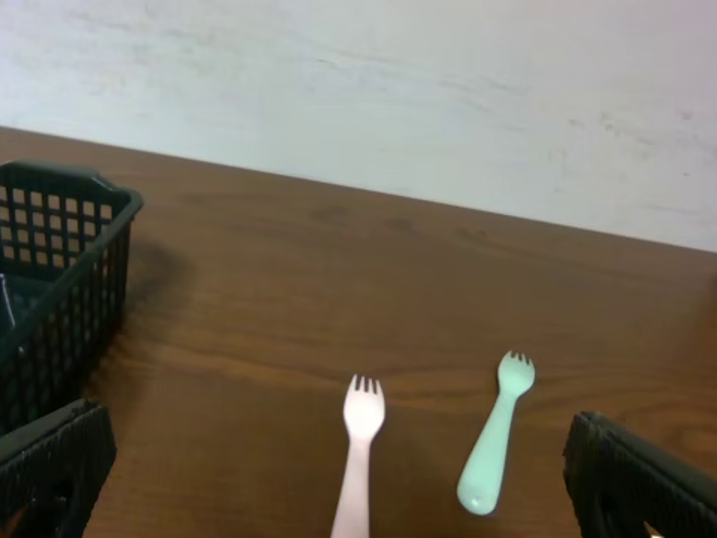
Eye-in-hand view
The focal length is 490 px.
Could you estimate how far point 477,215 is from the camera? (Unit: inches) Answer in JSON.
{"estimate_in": 24.1}
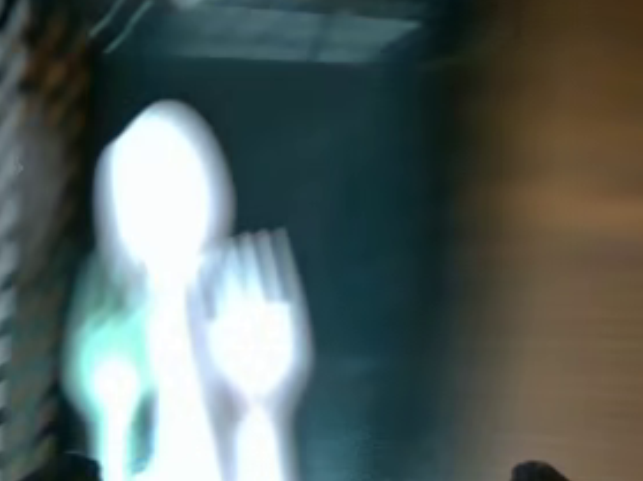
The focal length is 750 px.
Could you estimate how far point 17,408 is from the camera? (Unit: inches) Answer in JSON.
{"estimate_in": 9.2}
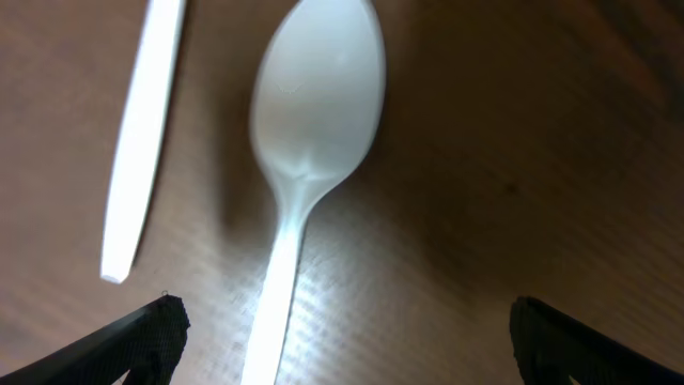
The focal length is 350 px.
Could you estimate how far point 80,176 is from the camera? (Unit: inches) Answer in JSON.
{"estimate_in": 4.7}
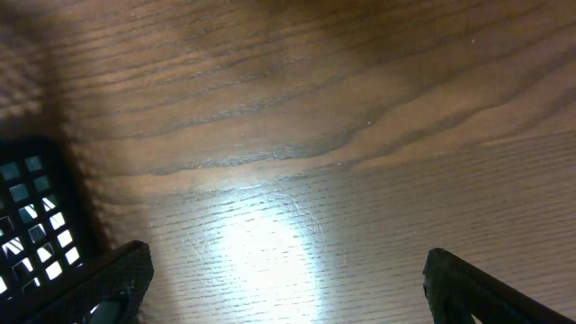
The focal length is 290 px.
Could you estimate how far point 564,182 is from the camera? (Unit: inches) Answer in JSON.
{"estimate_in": 6.9}
